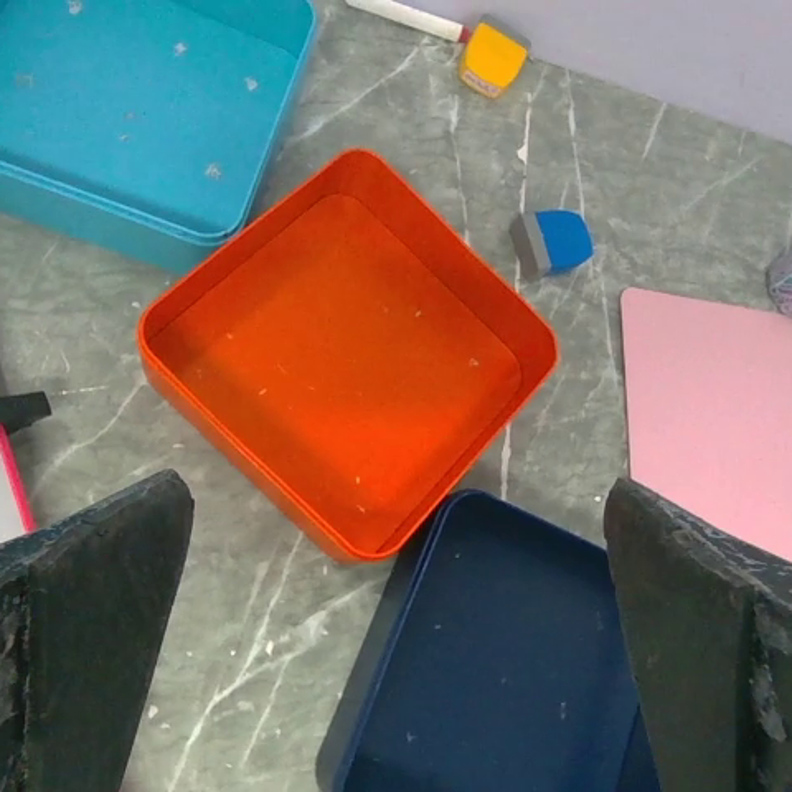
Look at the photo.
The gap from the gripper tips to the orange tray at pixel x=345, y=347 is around 312 millimeters.
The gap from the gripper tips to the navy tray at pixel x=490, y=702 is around 329 millimeters.
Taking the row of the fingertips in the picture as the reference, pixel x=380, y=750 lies below it.
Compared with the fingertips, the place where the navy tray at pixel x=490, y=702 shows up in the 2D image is lower.
